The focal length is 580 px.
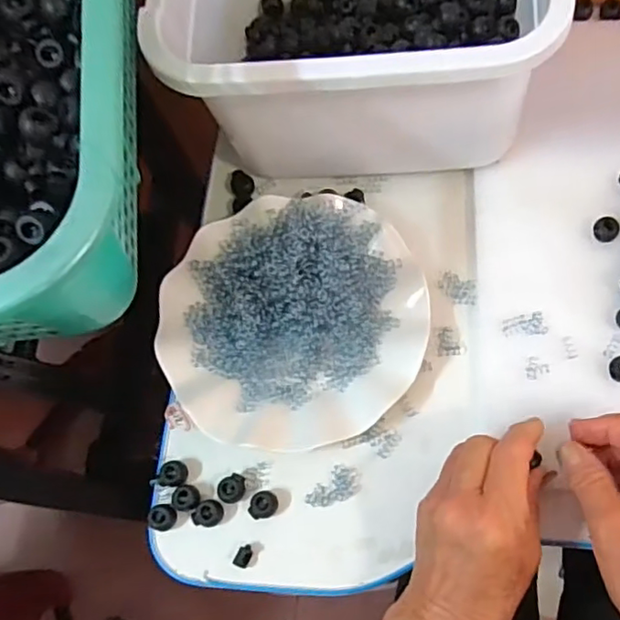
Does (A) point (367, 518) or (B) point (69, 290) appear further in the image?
(A) point (367, 518)

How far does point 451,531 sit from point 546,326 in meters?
0.17

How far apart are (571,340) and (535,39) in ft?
0.60

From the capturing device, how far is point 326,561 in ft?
1.19

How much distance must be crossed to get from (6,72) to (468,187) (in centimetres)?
29.2

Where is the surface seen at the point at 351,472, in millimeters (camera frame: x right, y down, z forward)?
(29, 111, 383)

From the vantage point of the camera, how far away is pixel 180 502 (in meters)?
0.39

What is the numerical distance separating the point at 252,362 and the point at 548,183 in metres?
0.25

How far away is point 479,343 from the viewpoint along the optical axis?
0.40m

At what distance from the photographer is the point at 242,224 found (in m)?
0.45

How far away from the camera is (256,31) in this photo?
0.52 m

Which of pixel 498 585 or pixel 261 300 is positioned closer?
pixel 498 585

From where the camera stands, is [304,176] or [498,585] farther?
[304,176]

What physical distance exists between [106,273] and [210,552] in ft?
0.61

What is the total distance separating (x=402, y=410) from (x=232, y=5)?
0.33m

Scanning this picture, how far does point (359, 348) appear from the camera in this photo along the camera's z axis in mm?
404

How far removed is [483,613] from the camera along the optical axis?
0.28 meters

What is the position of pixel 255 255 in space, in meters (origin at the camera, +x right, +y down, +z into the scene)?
(-0.033, -0.033, 0.427)

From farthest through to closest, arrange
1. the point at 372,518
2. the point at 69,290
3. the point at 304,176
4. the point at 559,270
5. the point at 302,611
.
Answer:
the point at 302,611 → the point at 304,176 → the point at 559,270 → the point at 372,518 → the point at 69,290

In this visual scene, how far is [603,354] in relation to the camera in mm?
373

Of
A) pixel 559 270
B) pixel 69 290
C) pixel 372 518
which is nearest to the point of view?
pixel 69 290

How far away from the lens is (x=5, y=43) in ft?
1.18

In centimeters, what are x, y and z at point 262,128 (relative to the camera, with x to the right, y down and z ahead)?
(-2.7, -11.8, 43.9)
